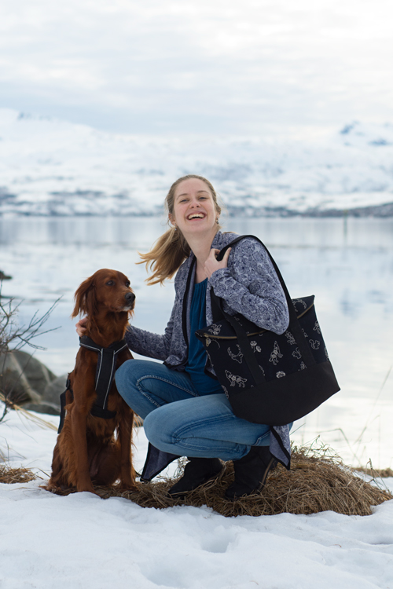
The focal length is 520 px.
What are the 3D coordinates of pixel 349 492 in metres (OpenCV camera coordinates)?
(0.80, 1.04, 2.73)

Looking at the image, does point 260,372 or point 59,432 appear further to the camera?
point 59,432

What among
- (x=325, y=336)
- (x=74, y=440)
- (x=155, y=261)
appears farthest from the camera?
(x=325, y=336)

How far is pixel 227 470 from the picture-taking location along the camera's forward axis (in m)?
2.93

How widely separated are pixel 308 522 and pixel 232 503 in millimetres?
376

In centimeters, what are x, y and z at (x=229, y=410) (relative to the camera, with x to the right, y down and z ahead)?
(16, 56, 250)

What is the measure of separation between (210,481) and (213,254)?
1.20 metres

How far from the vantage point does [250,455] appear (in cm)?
267

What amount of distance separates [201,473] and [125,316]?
94 centimetres

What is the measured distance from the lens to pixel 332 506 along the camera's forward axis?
8.63 feet

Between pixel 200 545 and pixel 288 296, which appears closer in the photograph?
pixel 200 545

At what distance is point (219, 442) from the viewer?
2551mm

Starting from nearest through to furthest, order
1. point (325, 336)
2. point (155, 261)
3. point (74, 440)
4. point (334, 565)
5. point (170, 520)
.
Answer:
point (334, 565), point (170, 520), point (74, 440), point (155, 261), point (325, 336)

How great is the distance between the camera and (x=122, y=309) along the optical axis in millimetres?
2762

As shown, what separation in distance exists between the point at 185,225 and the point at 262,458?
1306 millimetres

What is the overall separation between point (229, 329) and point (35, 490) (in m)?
1.40

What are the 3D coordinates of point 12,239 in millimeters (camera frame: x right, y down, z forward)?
(-11995, -3570, 34000)

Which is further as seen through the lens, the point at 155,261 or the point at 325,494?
the point at 155,261

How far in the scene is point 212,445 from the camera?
254cm

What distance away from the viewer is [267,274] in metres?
2.51

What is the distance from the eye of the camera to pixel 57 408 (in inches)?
224

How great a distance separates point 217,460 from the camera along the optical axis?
2.91 m

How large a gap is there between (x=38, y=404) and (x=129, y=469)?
3.11 m
